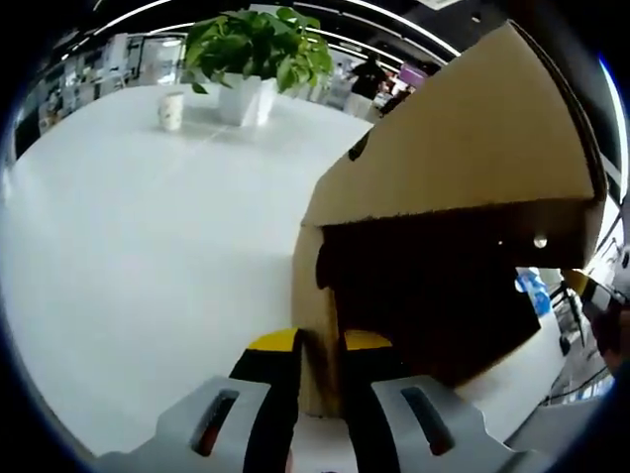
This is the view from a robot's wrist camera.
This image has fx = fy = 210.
Seen from the camera, point (x=322, y=237) lies at a depth of 12.4 centimeters.
Along the camera's viewing axis, point (x=279, y=139) is 42.1 centimeters out.
Of the pair point (x=257, y=152) and point (x=326, y=369), the one farther out is point (x=257, y=152).
The range from the camera to point (x=176, y=151) is 29.1 centimeters.
From where the picture was taken, point (x=222, y=217) is about 22.5 centimeters away.
Point (x=166, y=205) appears at a camera distance of 20.9 centimeters.
Between point (x=322, y=237) and point (x=326, y=369), the distance is 7.3 centimeters.
